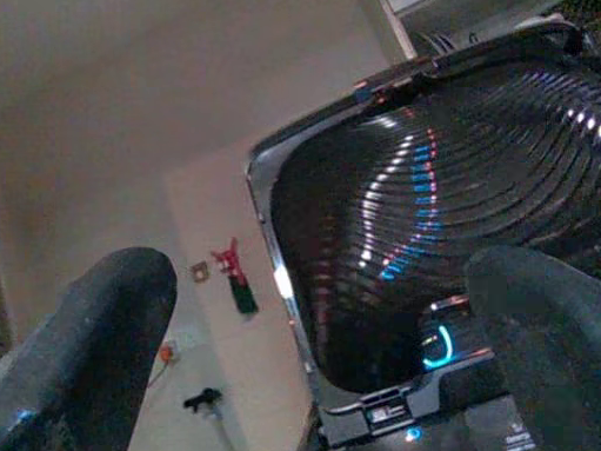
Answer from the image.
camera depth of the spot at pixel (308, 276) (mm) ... 575
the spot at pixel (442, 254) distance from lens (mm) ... 540
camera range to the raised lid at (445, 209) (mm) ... 556
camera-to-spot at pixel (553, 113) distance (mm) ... 560
